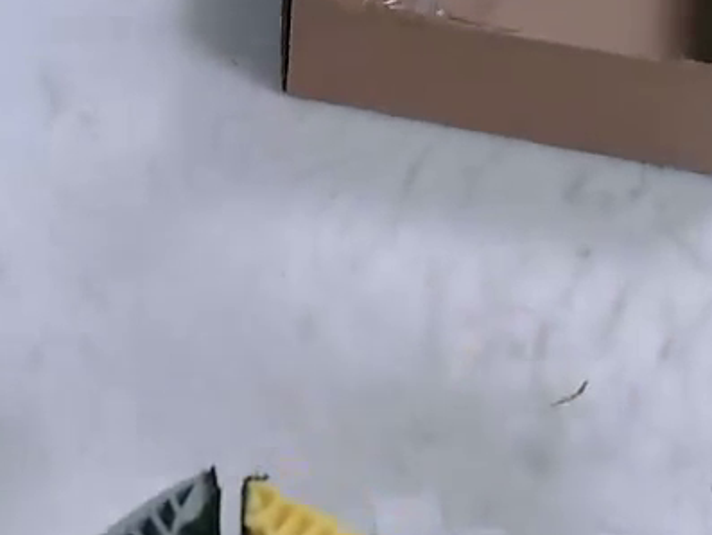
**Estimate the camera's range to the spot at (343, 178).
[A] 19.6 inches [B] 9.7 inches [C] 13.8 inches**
[B] 9.7 inches

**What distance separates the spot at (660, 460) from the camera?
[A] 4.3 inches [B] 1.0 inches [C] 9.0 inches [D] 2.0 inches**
[C] 9.0 inches

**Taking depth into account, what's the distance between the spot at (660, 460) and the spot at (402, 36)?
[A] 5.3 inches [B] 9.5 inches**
[A] 5.3 inches

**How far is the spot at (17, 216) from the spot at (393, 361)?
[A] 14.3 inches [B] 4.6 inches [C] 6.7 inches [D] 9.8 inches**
[B] 4.6 inches

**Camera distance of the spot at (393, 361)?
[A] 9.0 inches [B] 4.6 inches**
[A] 9.0 inches

